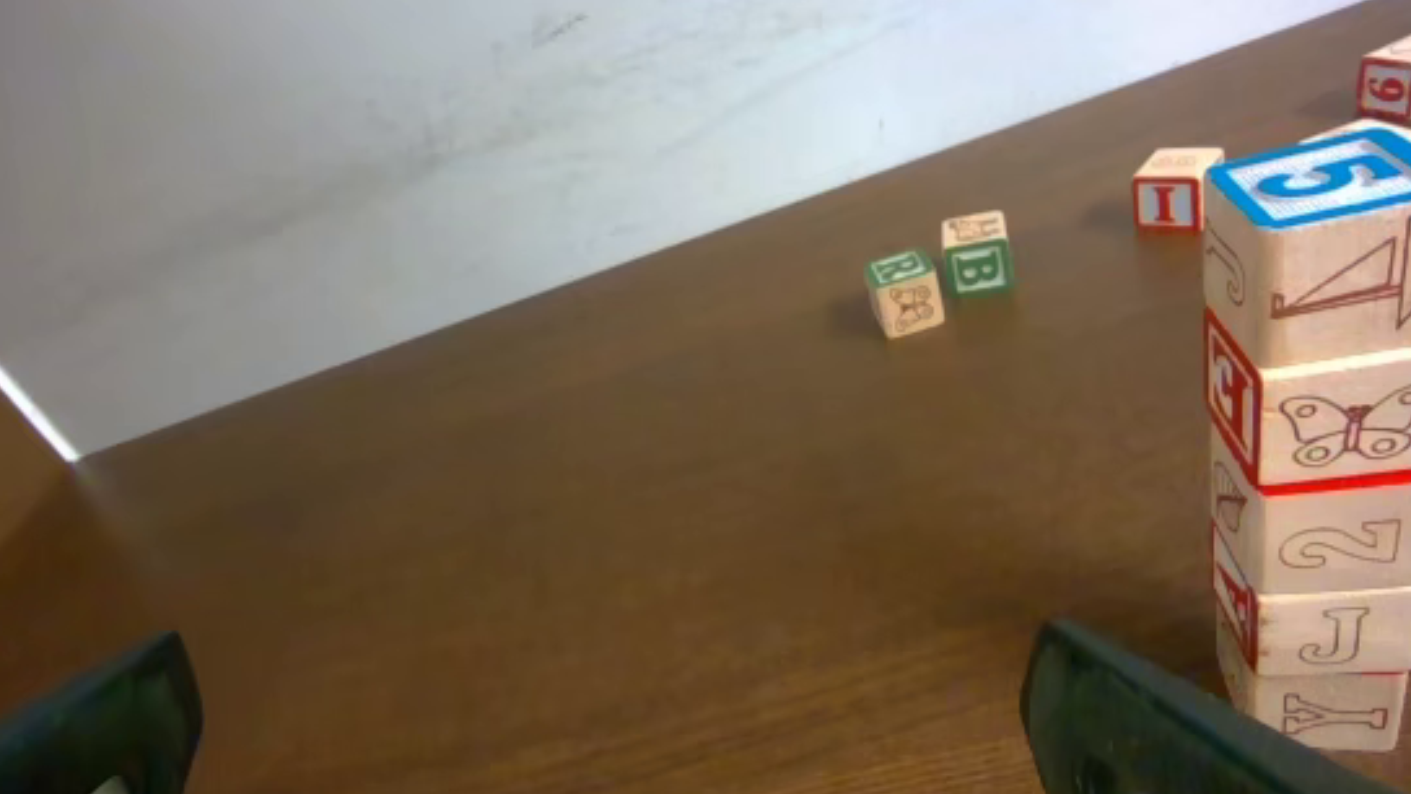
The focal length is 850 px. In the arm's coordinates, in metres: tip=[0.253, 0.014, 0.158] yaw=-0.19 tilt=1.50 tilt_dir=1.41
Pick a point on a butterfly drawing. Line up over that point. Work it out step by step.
Butterfly drawing: pixel (1339, 411)
Where the gripper would land: below the image
Offset right in the image ≈ 0.127 m
Offset up in the image ≈ 0.069 m
Image right, in the arm's axes = (cos(yaw), sin(yaw)) = (cos(-0.19), sin(-0.19)) = (0.982, -0.189)
Image up, in the arm's axes = (-sin(yaw), cos(yaw)) = (0.189, 0.982)
Move = offset right · image right + offset up · image up = 0.127 · (0.982, -0.189) + 0.069 · (0.189, 0.982) = (0.138, 0.044) m
Goal = tip + move = (0.253, 0.014) + (0.138, 0.044) = (0.391, 0.058) m
Length of the move = √(0.138² + 0.044²) = 0.145 m
Lined up before moving (within 0.02 m)? 0.145 ≥ 0.02, so no
